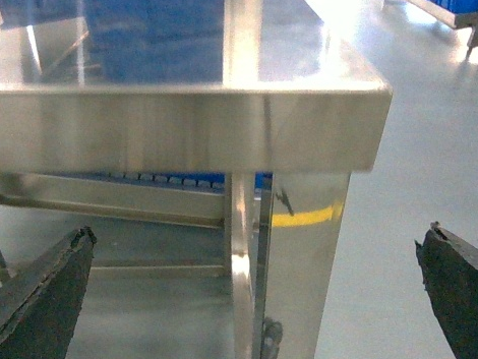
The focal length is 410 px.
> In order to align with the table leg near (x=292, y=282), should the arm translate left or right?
Right
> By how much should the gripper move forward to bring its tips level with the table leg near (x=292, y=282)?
9.0 centimetres
